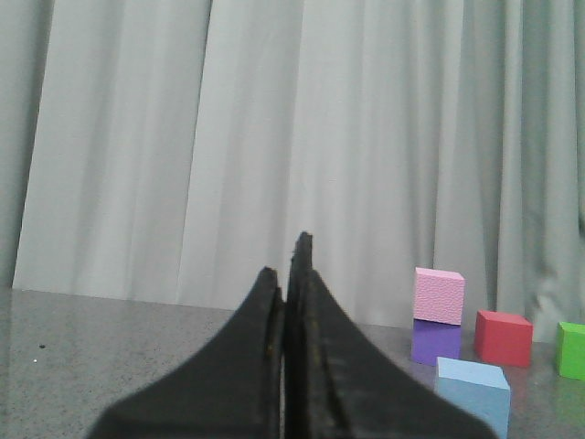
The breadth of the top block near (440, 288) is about 2.3 in.
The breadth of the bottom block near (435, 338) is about 2.4 in.
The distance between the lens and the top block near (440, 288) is 23.4 in.
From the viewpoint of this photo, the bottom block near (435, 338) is 23.6 in away.
